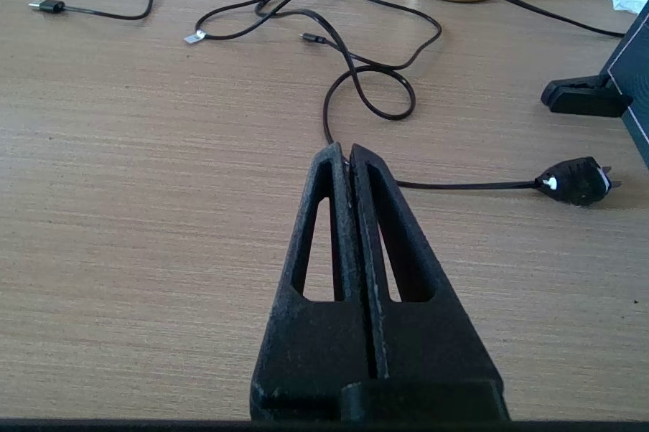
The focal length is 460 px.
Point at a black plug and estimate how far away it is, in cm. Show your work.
Location: (575, 183)
Edges: (548, 195), (610, 168)
Apparent size = sqrt((610 - 548)**2 + (195 - 168)**2) = 68 px
Actual size ~ 4.9 cm
Depth = focal length * actual size / apparent size = 460 * 4.9 / 68 = 33.1 cm
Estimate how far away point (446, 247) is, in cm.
30.1
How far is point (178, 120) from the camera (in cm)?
35.2
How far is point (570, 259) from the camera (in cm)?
30.2
